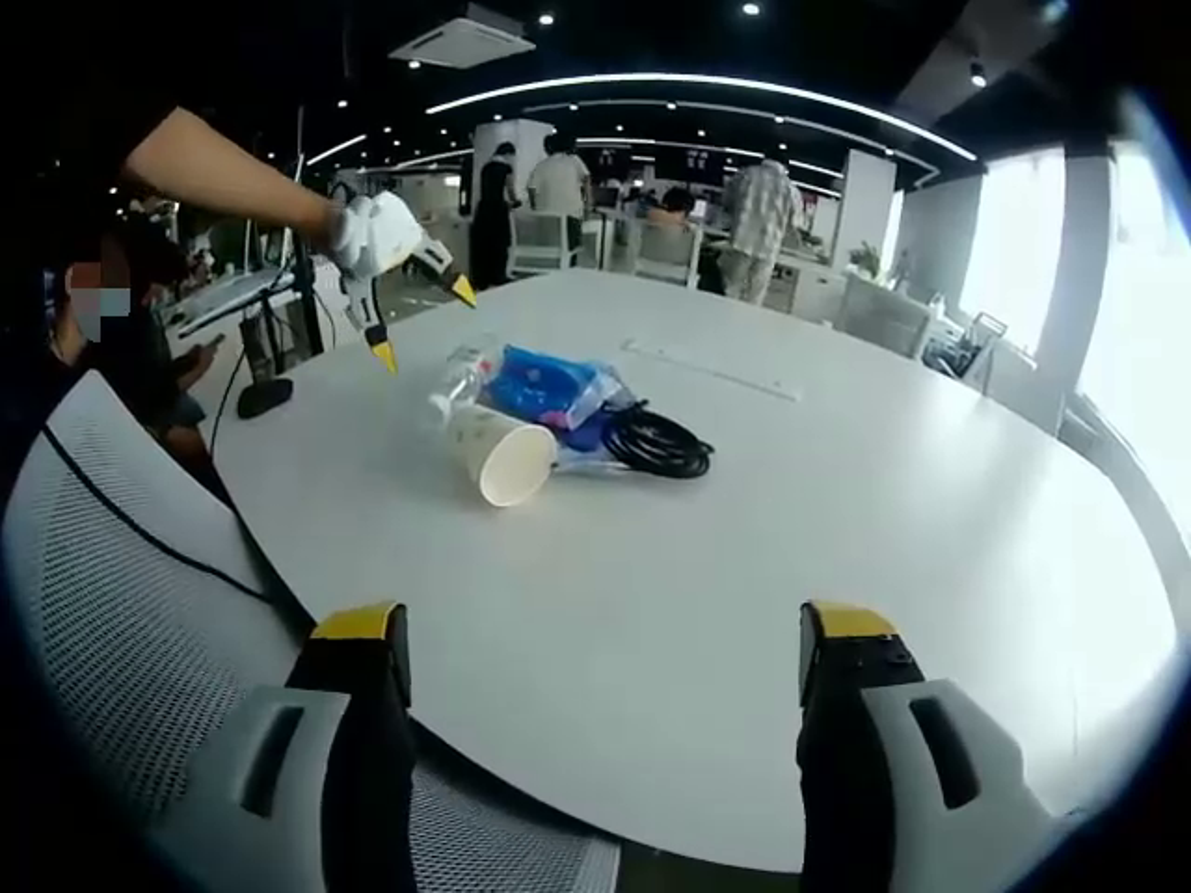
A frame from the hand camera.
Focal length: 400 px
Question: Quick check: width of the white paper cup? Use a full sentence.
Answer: The breadth of the white paper cup is about 0.066 meters.

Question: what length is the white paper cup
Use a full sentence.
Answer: The longest measurement of the white paper cup is around 0.092 meters.

